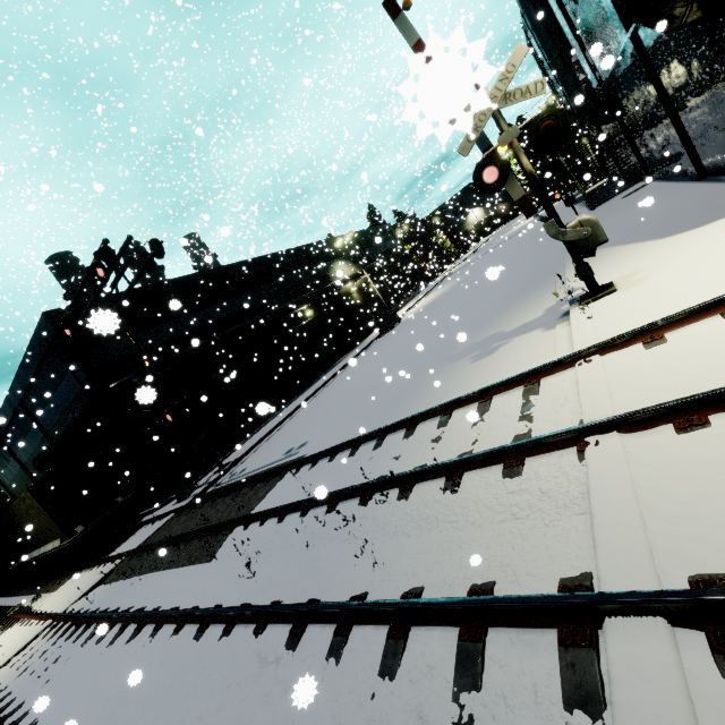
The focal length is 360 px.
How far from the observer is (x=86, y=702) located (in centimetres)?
567

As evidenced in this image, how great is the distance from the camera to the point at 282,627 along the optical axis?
174 inches

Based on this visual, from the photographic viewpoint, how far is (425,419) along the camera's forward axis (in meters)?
7.54

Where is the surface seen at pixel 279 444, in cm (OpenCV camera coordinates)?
(-364, 359, 1586)

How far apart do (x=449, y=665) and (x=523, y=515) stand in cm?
158

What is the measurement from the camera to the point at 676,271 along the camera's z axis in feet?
21.6

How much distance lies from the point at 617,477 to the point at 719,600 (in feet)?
4.47

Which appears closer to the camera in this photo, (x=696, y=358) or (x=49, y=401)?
(x=696, y=358)

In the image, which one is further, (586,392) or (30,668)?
(30,668)

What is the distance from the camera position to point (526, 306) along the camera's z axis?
11.8 m

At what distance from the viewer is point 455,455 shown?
5.57 m

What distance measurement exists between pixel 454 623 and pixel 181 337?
75.3 ft

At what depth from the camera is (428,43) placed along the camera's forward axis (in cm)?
69

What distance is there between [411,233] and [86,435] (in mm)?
58630

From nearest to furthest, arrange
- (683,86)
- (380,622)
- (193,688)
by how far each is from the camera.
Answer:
(380,622)
(193,688)
(683,86)

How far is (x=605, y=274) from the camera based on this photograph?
349 inches

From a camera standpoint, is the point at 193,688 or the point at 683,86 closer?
the point at 193,688

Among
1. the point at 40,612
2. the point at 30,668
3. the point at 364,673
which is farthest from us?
the point at 40,612

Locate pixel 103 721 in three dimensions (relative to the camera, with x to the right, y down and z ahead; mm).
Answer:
(-3548, 4914, 4969)

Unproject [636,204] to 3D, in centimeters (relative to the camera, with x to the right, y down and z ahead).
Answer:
(1093, -631, 1448)

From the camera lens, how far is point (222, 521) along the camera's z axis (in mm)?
10211

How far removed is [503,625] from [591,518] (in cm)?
117

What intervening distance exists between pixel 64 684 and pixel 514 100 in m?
14.0
